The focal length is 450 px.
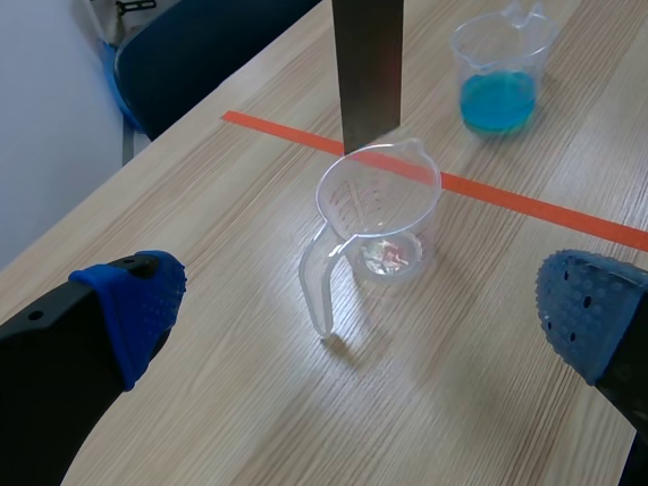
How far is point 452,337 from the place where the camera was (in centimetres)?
33.5

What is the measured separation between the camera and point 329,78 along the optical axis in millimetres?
603

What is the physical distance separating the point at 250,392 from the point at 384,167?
0.686ft

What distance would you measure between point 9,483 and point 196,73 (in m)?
0.74

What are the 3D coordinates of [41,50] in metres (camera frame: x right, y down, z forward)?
(-0.949, -0.647, 1.498)

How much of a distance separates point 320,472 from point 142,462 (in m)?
0.14

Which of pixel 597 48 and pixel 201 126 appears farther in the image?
pixel 201 126

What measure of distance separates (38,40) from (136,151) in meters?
0.55

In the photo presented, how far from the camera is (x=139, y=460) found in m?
0.33

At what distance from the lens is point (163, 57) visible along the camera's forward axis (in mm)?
684

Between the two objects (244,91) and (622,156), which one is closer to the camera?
(622,156)

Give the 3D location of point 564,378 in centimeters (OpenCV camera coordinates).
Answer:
(16.3, 9.2, 29.8)

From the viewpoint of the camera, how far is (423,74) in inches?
22.03

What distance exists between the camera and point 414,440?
0.972 feet

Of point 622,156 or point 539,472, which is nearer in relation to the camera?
point 539,472

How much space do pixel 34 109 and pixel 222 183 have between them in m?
1.05

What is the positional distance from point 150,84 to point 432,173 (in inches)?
20.23

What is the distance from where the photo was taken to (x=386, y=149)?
0.35m

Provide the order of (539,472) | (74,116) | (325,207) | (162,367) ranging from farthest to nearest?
(74,116) > (162,367) > (325,207) > (539,472)

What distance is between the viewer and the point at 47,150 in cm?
120.8

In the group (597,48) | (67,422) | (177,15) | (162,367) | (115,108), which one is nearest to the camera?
(67,422)

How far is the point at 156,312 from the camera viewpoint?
0.337ft

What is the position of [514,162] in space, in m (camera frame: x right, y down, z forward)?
(0.184, -0.077, 0.431)
